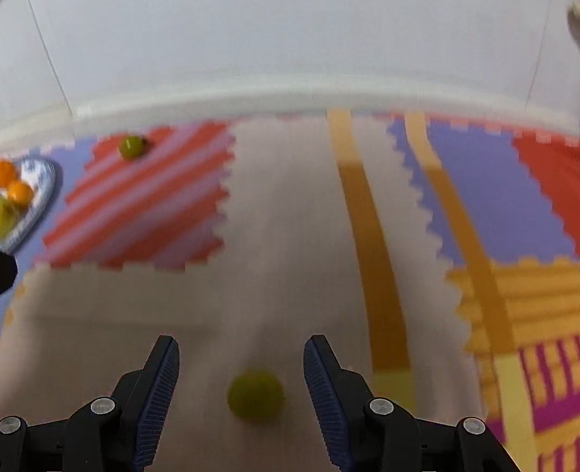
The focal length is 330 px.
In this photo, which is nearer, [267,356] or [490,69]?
[267,356]

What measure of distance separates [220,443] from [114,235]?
190 mm

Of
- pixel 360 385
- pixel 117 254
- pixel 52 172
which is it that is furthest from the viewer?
pixel 52 172

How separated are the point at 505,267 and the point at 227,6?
34.2cm

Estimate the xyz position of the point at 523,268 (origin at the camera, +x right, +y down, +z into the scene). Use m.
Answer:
(0.199, 0.023, 0.227)

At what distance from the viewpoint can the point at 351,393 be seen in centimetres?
8.5

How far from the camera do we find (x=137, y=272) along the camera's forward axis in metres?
0.227

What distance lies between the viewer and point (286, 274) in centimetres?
22.7

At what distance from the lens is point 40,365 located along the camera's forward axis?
170mm

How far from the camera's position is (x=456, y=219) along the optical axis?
26.1 cm

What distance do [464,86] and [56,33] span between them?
0.473 m

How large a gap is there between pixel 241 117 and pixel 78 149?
0.209 m

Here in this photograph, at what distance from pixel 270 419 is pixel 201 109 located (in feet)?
1.018

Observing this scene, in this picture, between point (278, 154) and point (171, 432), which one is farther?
point (278, 154)

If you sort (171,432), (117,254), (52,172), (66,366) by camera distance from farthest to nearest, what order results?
(52,172) → (117,254) → (66,366) → (171,432)

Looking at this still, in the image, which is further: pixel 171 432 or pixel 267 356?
pixel 267 356

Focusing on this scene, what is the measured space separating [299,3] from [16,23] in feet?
1.058

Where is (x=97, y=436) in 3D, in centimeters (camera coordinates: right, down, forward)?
(-4.3, 4.6, 5.6)

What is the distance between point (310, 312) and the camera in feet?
0.679

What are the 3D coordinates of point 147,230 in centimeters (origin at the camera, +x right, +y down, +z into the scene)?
(-11.7, -0.5, 25.5)

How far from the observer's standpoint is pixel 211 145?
33.0 centimetres

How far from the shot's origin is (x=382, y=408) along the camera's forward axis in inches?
3.01

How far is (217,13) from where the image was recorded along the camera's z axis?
268mm
